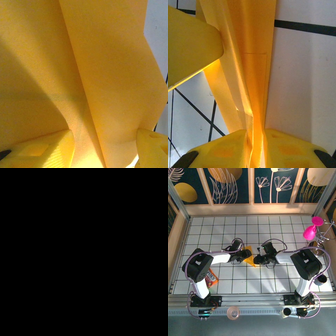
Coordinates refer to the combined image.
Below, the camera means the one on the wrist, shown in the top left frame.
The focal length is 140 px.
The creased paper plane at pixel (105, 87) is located 1.3 in from the end effector's fingertips.
